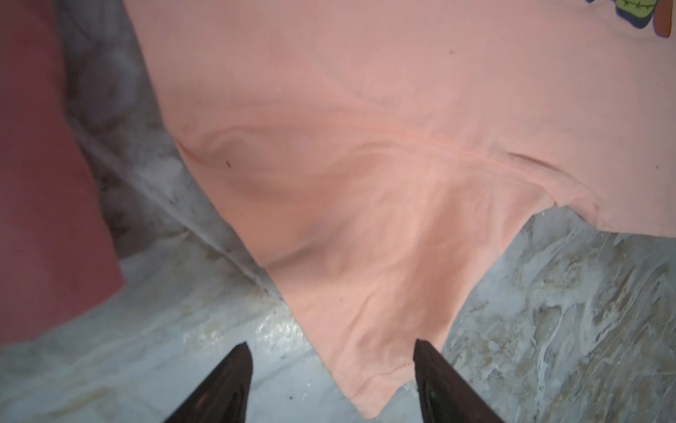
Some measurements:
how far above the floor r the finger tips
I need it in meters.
0.048 m.
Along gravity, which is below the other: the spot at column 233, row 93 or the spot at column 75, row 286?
The spot at column 233, row 93.
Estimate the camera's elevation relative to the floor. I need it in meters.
0.133 m.
